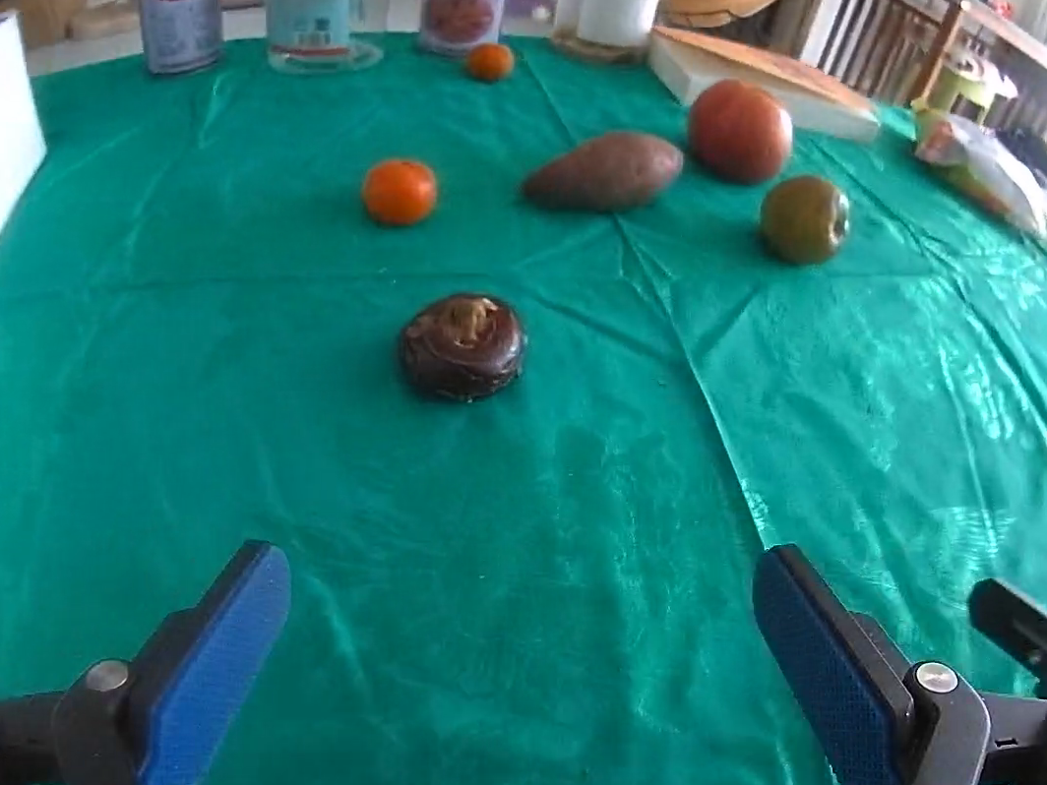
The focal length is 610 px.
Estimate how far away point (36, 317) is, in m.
0.199
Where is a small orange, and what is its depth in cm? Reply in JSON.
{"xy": [489, 63], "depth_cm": 37.5}
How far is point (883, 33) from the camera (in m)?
1.599
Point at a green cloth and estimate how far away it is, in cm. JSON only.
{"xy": [526, 515], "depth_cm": 18.3}
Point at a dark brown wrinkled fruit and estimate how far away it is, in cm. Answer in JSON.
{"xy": [462, 346], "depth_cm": 19.6}
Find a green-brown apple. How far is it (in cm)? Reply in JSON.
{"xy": [804, 218], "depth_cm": 27.2}
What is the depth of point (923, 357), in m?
0.268
